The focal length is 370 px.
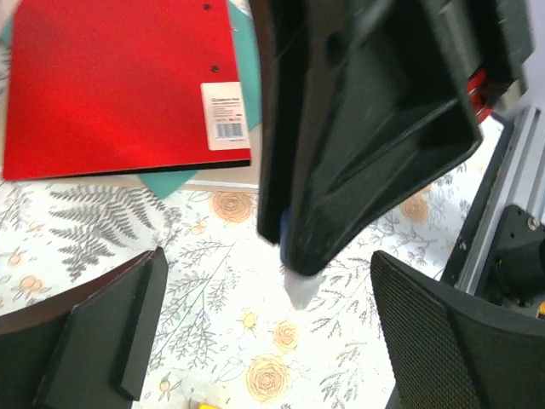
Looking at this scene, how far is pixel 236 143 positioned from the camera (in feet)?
1.248

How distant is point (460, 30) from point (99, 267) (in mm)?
325

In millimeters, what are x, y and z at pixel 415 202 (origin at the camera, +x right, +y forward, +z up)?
(175, 447, 3)

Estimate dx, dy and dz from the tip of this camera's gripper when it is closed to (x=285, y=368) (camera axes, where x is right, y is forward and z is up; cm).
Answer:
(1.5, 18.2, -12.9)

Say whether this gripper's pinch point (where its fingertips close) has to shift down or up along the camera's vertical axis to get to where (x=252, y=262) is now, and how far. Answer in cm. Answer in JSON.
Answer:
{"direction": "down", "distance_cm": 3.7}

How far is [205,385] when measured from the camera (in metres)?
0.310

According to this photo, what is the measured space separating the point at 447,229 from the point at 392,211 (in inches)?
2.89

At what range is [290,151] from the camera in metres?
0.140

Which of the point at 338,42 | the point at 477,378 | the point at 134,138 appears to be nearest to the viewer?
the point at 477,378

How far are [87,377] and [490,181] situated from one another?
1.782 ft

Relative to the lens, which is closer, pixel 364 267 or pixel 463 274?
pixel 364 267

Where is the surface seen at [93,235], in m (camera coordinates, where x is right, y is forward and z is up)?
(-0.167, 0.338, -0.029)

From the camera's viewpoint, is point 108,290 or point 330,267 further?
point 330,267

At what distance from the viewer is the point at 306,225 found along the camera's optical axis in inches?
4.77

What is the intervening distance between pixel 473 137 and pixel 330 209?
5.2 cm

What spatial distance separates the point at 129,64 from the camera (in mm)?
390

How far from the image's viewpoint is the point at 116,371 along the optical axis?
9.6 centimetres

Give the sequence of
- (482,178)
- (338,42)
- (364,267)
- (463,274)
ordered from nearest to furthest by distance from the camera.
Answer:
1. (338,42)
2. (364,267)
3. (463,274)
4. (482,178)

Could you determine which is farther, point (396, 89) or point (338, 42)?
point (396, 89)

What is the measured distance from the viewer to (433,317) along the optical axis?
3.34 inches

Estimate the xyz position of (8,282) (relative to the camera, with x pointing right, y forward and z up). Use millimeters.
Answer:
(-223, 305, -66)

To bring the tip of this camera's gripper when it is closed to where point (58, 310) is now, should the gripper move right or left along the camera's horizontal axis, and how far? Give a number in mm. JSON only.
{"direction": "left", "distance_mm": 46}

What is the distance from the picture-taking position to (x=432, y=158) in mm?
127

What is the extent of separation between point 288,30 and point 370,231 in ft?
1.066

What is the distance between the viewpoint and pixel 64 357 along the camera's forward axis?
0.237 ft

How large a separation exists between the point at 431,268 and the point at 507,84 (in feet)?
1.112

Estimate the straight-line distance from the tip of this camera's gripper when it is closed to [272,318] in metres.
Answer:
0.217
